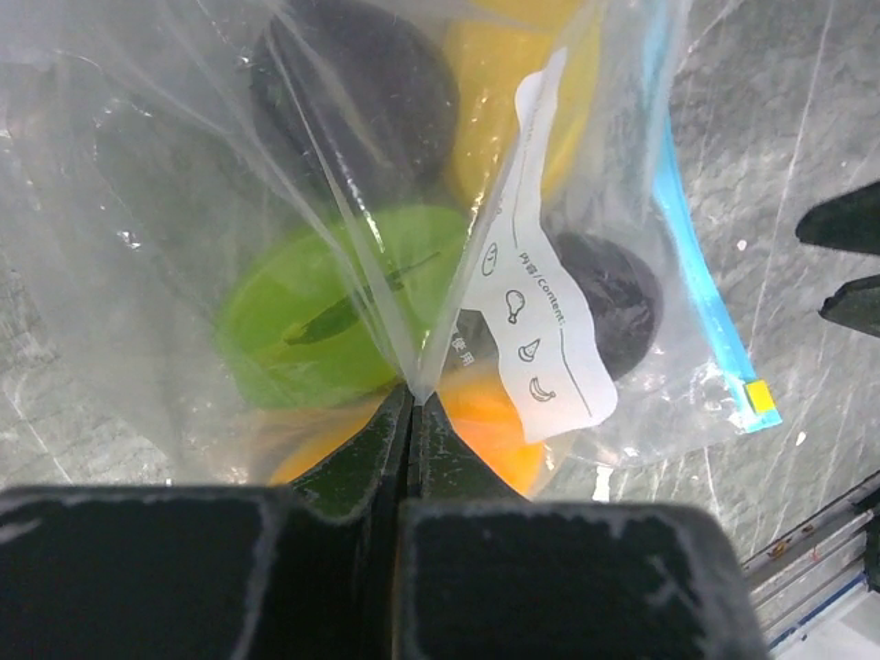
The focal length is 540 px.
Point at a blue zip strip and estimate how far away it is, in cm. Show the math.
Pixel: (722, 336)
Edges: (660, 152), (762, 428)
Apparent size = √((762 − 660)² + (428 − 152)²) = 294 px
True size ≈ 14.6 cm
Distance from the camera = focal length × true size ÷ apparent size = 540 × 14.6 ÷ 294 = 26.8 cm
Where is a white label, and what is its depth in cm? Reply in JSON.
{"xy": [560, 388], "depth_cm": 16.3}
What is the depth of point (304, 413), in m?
0.178
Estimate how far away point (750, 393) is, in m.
0.262
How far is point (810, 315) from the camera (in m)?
0.345
